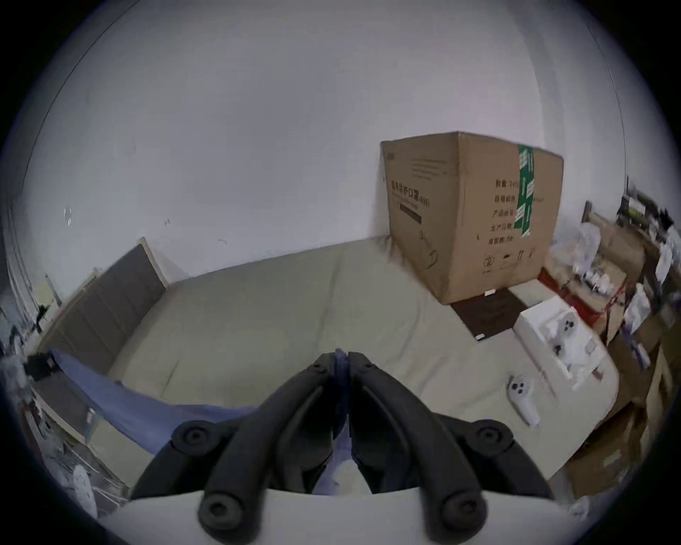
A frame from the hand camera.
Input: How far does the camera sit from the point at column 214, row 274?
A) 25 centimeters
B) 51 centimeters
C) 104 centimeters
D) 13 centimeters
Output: C
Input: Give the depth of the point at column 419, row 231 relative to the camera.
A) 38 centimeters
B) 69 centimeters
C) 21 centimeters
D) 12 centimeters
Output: B
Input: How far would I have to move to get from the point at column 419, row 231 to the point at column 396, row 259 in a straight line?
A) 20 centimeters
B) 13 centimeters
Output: A
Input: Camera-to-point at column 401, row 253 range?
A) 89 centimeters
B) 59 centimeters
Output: A
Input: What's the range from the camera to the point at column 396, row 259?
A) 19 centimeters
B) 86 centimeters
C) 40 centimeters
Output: B
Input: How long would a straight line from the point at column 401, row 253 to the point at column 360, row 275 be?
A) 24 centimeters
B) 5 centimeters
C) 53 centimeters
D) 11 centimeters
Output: A
